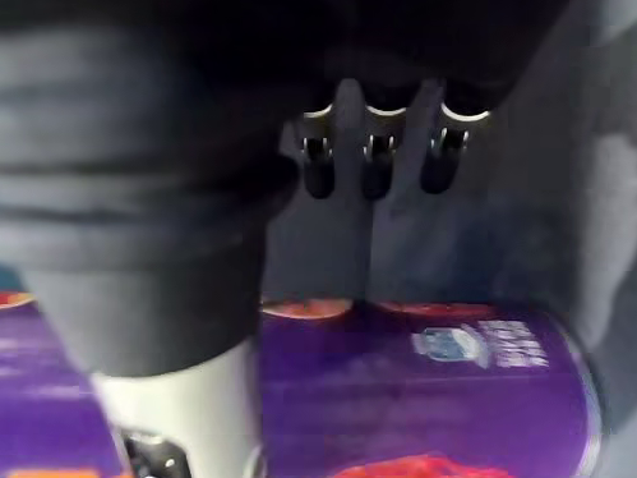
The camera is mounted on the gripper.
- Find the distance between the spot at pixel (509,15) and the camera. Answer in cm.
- 6.8 cm
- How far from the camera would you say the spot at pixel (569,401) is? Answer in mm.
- 117 mm
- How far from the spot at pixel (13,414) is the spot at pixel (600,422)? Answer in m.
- 0.174 m
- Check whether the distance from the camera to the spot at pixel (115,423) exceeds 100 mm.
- no
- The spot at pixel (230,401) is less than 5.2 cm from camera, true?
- no
